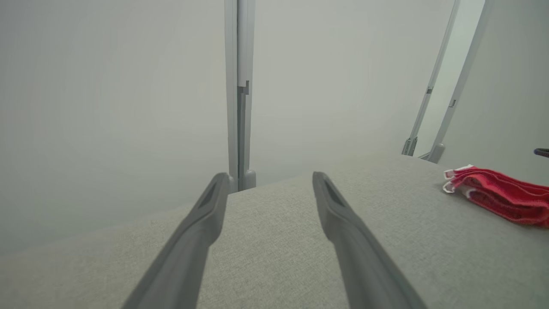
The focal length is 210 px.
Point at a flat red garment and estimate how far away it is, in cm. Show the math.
Location: (501, 195)
Opposite edges: (492, 212), (504, 174)
Size in the image = √((504 − 492)² + (212 − 174)²) = 40 px
True size ≈ 5.9 cm
Distance = focal length × true size ÷ size in the image = 210 × 5.9 ÷ 40 = 31.0 cm
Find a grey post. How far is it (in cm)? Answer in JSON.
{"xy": [240, 94], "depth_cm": 55.0}
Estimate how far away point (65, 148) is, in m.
0.380
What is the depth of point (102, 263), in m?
0.199
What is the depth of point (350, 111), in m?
0.796
